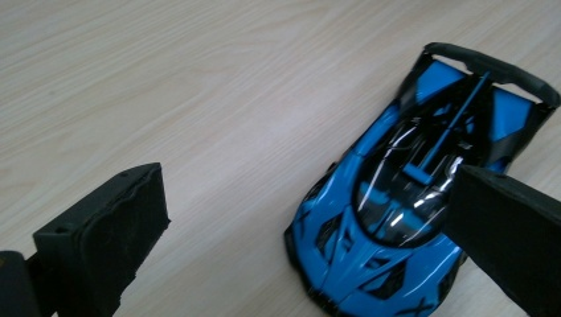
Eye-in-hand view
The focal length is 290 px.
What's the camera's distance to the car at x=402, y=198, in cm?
about 12.6 centimetres
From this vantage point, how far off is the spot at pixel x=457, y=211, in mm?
about 82 millimetres
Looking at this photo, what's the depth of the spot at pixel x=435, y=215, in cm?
about 12.2 centimetres
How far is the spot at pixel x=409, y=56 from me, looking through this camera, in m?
about 0.203 metres
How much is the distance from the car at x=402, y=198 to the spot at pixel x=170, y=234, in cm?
about 11.8 centimetres
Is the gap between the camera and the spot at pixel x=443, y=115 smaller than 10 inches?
yes
